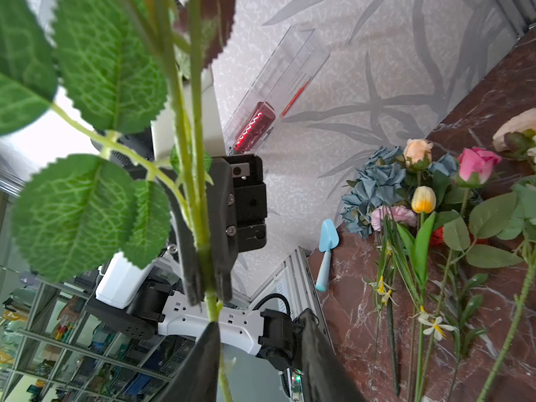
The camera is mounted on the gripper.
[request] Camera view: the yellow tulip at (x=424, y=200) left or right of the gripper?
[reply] Right.
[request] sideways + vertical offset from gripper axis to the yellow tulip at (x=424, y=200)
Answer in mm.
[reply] Right by 275 millimetres / down by 81 millimetres.
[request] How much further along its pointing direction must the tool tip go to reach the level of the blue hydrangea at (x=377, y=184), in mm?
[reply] 325 millimetres.
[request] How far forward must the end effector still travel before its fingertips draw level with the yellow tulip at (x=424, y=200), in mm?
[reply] 283 millimetres.
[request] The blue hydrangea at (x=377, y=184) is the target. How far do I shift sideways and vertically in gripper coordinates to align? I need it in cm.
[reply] Right by 21.3 centimetres / down by 7.1 centimetres.
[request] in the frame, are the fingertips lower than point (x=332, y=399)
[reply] No.
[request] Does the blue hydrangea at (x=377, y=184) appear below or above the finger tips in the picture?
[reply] Above.
